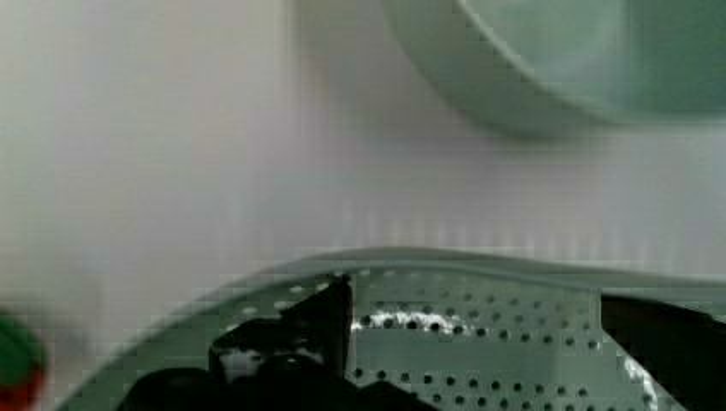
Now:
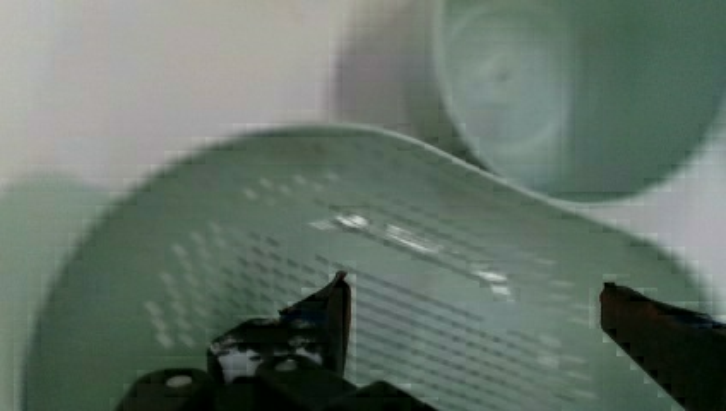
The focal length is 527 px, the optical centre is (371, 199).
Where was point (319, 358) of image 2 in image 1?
on the gripper
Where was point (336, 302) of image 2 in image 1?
on the gripper
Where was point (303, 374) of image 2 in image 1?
on the gripper
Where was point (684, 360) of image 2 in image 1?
on the gripper
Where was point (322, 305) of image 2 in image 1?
on the gripper
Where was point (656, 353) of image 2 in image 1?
on the gripper
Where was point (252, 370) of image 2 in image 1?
on the gripper
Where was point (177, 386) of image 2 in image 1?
on the gripper
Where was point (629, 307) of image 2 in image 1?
on the gripper
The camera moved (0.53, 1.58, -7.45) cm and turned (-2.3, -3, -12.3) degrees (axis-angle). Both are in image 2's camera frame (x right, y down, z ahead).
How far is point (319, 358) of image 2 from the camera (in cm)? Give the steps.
Match in image 1: it moves with the camera, so can't triangulate
Estimated depth ~ 10.7 cm
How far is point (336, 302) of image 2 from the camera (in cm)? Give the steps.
Match in image 1: it moves with the camera, so can't triangulate
Estimated depth ~ 13.9 cm
